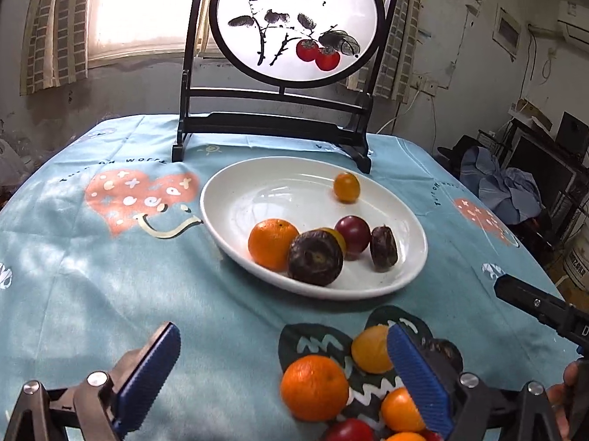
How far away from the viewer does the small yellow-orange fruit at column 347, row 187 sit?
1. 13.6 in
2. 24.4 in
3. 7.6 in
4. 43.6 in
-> 1. 13.6 in
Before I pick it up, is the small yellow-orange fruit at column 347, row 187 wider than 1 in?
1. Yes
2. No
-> 1. Yes
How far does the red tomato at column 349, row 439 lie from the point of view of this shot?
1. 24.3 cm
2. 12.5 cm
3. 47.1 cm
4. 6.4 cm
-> 2. 12.5 cm
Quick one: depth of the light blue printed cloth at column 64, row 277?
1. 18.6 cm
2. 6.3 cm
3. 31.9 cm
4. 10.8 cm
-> 1. 18.6 cm
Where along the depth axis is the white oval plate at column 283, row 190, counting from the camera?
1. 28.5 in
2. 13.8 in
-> 2. 13.8 in
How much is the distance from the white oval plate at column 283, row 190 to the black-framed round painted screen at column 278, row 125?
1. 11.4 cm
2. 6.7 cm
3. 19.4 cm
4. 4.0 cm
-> 3. 19.4 cm
